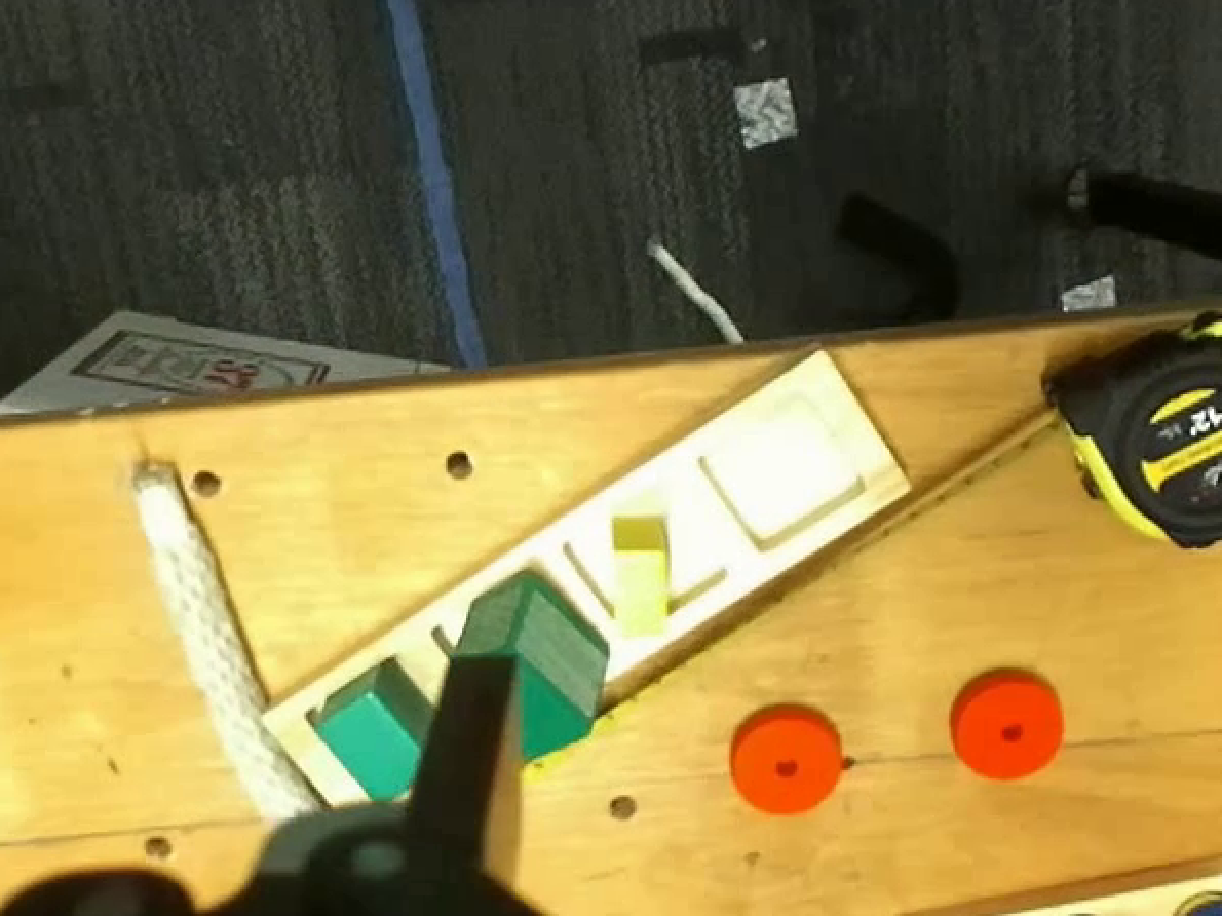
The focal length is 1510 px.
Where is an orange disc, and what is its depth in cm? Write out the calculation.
Position in the image: (1009, 728)
Edges: (951, 724), (1062, 724)
Span in the image = 1062 - 951 = 111 px
Real span ≈ 3.7 cm
Distance from the camera = focal length × real span / span in the image = 1510 × 3.7 / 111 = 50.3 cm
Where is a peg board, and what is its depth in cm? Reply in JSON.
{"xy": [779, 477], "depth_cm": 47.6}
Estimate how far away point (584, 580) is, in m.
0.483
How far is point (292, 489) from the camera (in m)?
0.481
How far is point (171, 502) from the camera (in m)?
0.468
